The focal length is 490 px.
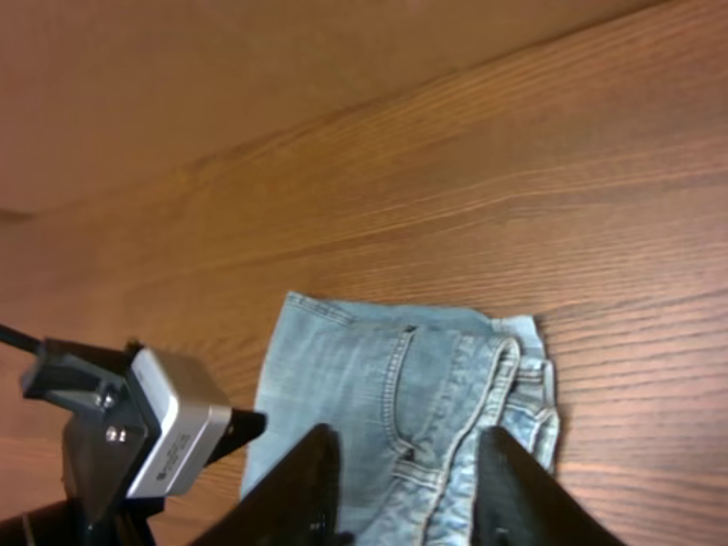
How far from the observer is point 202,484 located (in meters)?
0.549

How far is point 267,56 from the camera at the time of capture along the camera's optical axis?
0.485 metres

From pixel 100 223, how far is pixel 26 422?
1.030ft

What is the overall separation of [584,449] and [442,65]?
379 mm

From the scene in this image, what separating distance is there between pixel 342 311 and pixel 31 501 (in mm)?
558

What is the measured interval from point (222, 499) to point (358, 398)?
0.214 meters

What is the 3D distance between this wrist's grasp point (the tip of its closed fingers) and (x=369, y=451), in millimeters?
334

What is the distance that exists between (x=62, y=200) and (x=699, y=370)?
3.045ft

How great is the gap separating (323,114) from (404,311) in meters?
0.269

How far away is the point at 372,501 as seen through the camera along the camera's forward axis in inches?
15.40

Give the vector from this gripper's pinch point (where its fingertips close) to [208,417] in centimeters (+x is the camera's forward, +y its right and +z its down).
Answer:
(10.8, -7.0, 2.4)

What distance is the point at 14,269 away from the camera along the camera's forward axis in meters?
0.922

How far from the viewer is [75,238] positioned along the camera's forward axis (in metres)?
0.835

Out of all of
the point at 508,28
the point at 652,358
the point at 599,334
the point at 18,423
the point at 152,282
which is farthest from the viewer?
the point at 18,423

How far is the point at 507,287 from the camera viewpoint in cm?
41.5

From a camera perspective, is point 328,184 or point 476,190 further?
point 328,184

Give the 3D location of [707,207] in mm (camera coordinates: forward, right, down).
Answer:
(344, 256, -49)

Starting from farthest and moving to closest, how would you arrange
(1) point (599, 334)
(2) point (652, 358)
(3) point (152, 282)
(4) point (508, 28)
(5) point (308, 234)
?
(3) point (152, 282) → (5) point (308, 234) → (4) point (508, 28) → (1) point (599, 334) → (2) point (652, 358)

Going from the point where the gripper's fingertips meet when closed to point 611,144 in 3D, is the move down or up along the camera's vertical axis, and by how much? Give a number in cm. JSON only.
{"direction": "up", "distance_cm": 14.2}

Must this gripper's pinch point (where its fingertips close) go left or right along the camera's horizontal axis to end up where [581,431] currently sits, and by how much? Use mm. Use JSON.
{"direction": "right", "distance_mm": 155}

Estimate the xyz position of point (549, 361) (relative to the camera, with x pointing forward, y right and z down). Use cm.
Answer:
(37.7, 14.7, 7.0)

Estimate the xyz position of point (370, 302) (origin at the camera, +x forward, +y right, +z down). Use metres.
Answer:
(0.486, 0.008, 0.029)

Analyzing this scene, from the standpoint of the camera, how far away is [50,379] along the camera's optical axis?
0.708ft

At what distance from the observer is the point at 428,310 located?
1.468 feet

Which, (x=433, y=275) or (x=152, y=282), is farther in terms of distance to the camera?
(x=152, y=282)

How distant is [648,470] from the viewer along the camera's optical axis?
1.067 feet
